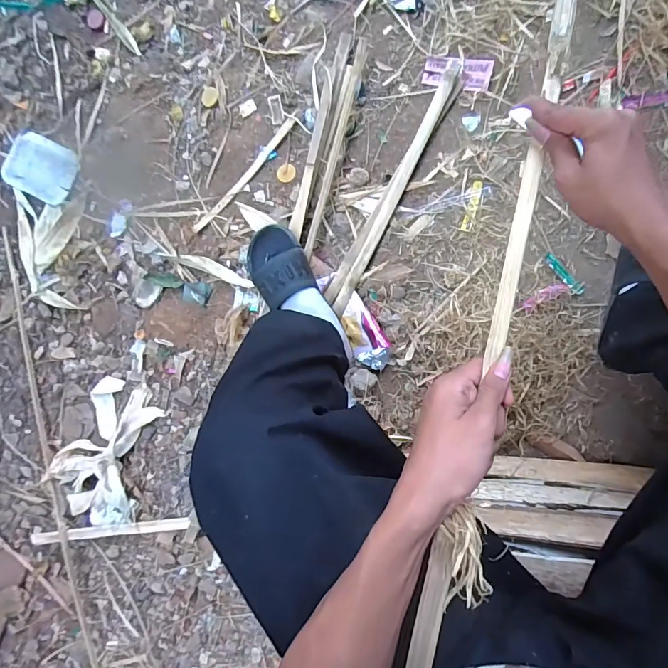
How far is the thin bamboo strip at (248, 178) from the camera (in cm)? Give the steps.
Edges: (296, 117), (196, 233)
Physical size ≈ 30.9 cm
Size in the image = sqrt((296 - 196)^2 + (233 - 117)^2) = 153 px
Focal length ≈ 420 px
Distance = focal length * physical size / size in the image = 420 * 30.9 / 153 = 84.8 cm
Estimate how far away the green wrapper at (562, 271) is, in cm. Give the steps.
Edges: (545, 255), (581, 294)
Physical size ≈ 9.6 cm
Size in the image = sqrt((581 - 545)^2 + (294 - 255)^2) = 53 px
Distance = focal length * physical size / size in the image = 420 * 9.6 / 53 = 76.1 cm
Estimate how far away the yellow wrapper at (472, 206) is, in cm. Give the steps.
Edges: (478, 180), (466, 231)
Physical size ≈ 9.9 cm
Size in the image = sqrt((478 - 466)^2 + (231 - 180)^2) = 52 px
Distance = focal length * physical size / size in the image = 420 * 9.9 / 52 = 80.0 cm
